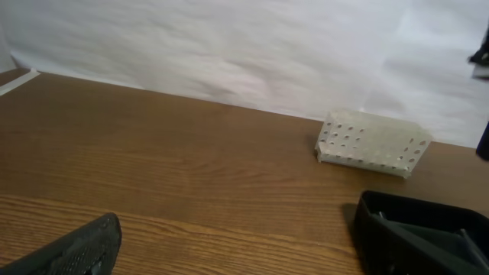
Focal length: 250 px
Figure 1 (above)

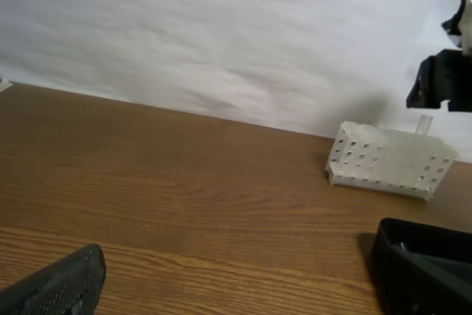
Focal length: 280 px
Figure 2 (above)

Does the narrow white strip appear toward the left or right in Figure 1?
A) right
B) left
B
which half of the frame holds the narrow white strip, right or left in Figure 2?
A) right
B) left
B
